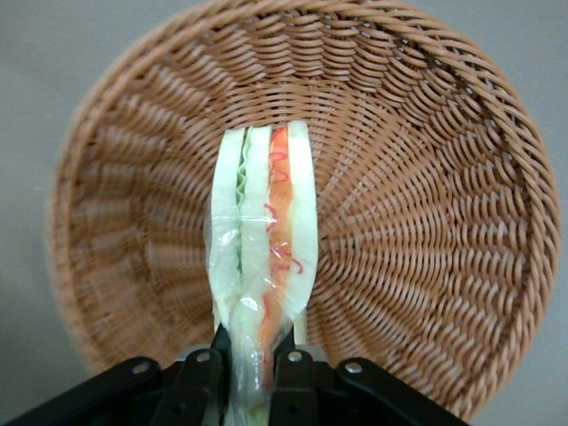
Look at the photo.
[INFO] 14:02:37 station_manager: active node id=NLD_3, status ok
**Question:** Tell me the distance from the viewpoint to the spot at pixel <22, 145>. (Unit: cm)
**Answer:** 24.8 cm

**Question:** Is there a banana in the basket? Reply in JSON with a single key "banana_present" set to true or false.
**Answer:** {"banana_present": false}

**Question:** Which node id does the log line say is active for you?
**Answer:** The active node id is NLD_3.

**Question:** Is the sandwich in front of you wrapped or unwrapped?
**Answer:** Wrapped in clear plastic

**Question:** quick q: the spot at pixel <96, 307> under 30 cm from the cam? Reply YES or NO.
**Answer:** YES

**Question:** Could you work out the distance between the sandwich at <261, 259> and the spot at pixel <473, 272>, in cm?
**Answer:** 15.3 cm

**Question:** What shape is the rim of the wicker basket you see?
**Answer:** Round

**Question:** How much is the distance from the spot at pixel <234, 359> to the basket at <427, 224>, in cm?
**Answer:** 16.0 cm

